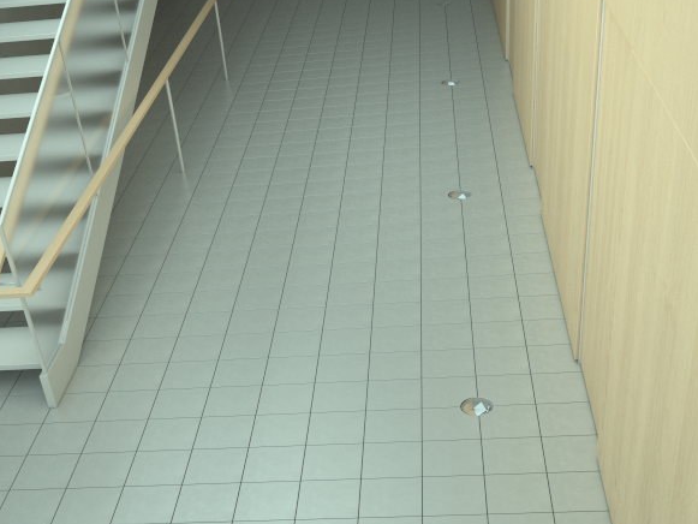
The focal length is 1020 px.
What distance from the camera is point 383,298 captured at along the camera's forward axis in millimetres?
7089

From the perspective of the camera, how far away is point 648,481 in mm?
3963

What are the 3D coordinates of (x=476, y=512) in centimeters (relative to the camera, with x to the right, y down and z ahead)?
(64, 123, 496)

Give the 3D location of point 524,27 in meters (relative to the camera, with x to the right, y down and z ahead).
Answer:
(1.48, -1.92, 9.36)

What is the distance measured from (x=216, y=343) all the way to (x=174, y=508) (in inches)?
67.5

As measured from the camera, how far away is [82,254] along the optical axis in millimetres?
6995

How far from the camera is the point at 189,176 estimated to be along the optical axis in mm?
9475

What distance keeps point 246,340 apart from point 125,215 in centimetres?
254

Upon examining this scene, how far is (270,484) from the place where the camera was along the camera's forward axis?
17.4 ft

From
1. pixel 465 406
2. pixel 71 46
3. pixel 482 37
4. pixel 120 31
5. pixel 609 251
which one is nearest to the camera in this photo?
pixel 609 251

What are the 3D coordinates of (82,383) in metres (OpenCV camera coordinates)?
(-1.68, 0.76, 6.40)

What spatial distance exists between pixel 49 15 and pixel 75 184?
4989mm

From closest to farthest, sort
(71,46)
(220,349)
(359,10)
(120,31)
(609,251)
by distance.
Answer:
(609,251) → (220,349) → (71,46) → (120,31) → (359,10)

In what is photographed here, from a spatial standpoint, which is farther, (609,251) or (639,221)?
(609,251)

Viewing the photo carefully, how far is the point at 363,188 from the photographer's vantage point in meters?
8.88

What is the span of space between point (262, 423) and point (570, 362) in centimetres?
188

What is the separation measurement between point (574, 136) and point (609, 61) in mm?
1021

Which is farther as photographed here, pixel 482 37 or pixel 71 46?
pixel 482 37

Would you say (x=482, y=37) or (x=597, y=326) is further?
(x=482, y=37)

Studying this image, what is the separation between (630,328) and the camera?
4384mm

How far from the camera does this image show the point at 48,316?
20.5ft

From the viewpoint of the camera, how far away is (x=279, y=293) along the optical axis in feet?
23.9

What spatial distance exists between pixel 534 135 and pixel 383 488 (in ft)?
14.5
